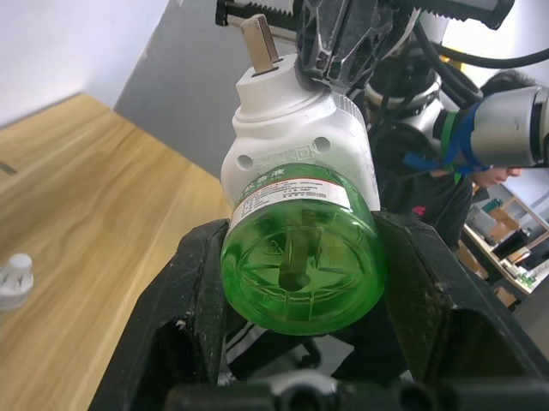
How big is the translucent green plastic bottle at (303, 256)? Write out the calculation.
Actual size ≈ 4.8 cm
Edges: (303, 165), (303, 335)
Apparent size = 335 − 165 = 170 px
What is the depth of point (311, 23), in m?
0.092
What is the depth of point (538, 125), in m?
0.247
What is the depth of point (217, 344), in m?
0.075
